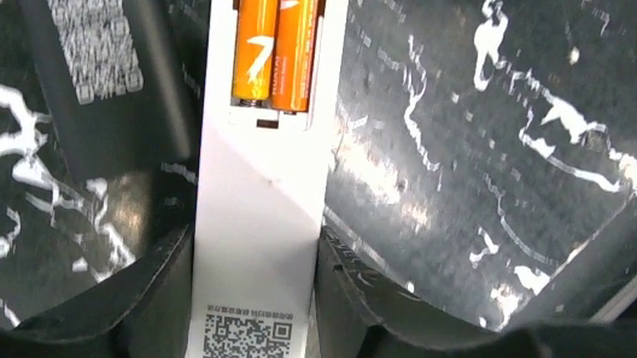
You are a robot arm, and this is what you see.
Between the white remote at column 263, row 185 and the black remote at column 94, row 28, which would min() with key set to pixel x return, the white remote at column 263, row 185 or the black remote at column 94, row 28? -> the black remote
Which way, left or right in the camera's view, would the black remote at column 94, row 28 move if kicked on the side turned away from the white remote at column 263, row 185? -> right
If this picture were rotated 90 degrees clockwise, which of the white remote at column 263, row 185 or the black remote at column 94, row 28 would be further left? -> the white remote
